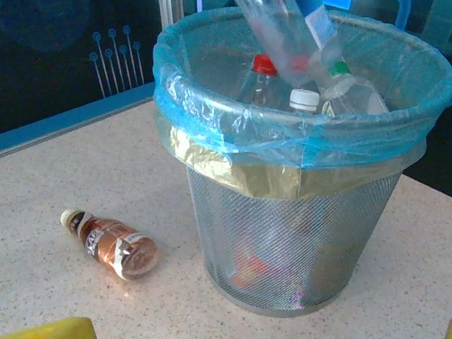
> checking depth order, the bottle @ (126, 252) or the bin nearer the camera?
The closer one is the bin.
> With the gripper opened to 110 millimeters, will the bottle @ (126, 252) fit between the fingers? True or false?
true
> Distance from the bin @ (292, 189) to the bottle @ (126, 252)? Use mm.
I get 255 millimeters.
